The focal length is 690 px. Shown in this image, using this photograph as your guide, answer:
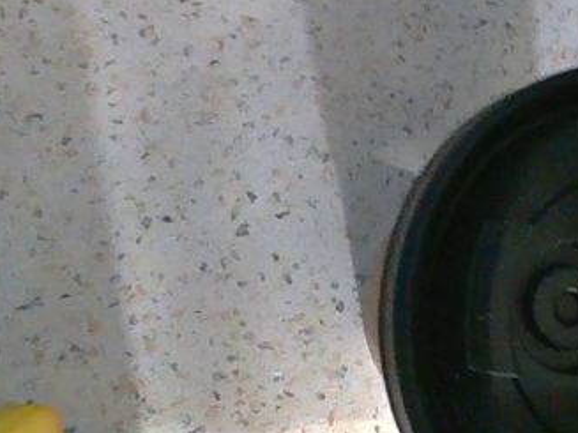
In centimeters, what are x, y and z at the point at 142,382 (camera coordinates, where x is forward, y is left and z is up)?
(18.9, 3.9, -4.5)

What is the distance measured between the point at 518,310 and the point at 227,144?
11.9 cm

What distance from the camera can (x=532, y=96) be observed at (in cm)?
10.6

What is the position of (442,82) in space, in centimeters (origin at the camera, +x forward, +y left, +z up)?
(20.5, -4.7, 4.1)

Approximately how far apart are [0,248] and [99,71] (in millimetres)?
55

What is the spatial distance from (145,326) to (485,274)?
0.118m

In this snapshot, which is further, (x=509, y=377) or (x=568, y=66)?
(x=568, y=66)

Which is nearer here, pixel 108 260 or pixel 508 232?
pixel 508 232

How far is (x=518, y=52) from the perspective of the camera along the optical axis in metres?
0.208

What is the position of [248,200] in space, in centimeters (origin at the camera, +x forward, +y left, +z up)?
(19.7, 1.1, 0.5)

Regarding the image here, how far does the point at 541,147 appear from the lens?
0.098m

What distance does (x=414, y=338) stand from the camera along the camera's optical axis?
0.100 metres

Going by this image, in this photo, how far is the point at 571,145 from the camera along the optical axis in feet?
0.317

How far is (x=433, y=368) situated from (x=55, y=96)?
0.139 metres

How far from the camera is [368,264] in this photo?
0.648 feet

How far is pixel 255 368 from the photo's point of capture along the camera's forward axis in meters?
0.192

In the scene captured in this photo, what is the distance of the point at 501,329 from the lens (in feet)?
0.306

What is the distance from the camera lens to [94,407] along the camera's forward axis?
18.7cm

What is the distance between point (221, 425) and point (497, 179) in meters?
0.120

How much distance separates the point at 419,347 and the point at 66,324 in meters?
0.118

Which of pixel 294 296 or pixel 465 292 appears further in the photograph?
pixel 294 296
